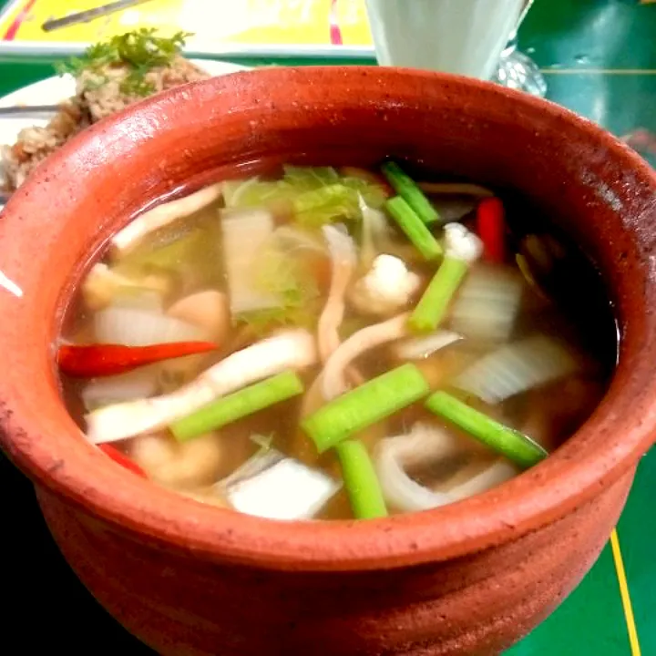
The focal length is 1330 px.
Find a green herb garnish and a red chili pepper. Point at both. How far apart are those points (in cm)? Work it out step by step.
Green herb garnish: pixel (127, 56), depth ≈ 54.8 cm
Red chili pepper: pixel (121, 356), depth ≈ 37.1 cm
Gap across the image ≈ 12.3 cm
Depth gap = 54.8 - 37.1 = 17.7 cm
Total distance = sqrt(gap across the image^2 + depth gap^2) = sqrt(12.3^2 + 17.7^2) = 21.6 cm
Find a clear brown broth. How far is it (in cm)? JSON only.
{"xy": [517, 413], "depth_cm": 36.2}
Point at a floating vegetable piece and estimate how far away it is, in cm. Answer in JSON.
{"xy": [204, 386], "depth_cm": 36.6}
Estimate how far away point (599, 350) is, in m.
0.37
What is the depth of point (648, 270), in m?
0.34
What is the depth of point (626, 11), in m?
0.66
